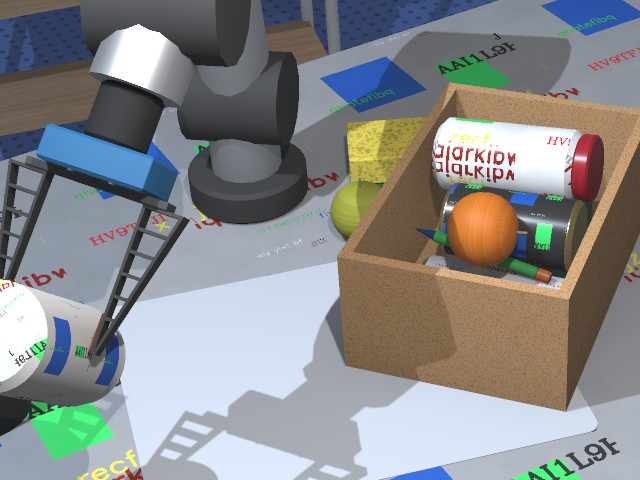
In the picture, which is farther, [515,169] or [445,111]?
[445,111]

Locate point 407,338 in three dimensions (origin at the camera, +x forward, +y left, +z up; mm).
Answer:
(1394, -75, -84)

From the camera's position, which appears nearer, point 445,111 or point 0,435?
point 0,435

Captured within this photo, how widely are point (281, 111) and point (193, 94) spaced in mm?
87

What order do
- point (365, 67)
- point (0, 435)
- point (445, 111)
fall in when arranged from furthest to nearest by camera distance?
1. point (365, 67)
2. point (445, 111)
3. point (0, 435)

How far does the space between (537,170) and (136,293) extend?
0.457 metres

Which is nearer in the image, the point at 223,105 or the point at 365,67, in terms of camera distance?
the point at 223,105

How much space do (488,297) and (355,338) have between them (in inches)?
5.56

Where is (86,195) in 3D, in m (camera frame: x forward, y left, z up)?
(1.694, 0.243, 0.046)

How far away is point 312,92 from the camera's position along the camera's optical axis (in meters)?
1.833

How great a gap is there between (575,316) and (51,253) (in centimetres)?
55.1

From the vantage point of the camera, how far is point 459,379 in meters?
1.398

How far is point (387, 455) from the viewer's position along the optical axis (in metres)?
1.345

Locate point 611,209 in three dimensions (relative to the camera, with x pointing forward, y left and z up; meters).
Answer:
(1.411, -0.253, 0.026)

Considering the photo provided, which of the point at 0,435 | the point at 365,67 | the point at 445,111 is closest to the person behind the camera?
the point at 0,435

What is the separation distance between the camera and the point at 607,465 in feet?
4.326

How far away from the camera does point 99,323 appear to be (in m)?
1.148

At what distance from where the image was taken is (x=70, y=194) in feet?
5.569

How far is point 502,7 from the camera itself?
1966mm

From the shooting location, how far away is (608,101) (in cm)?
177.4

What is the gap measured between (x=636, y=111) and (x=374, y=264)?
1.089ft

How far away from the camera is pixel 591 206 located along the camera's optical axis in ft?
5.081

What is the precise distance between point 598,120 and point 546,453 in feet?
1.190
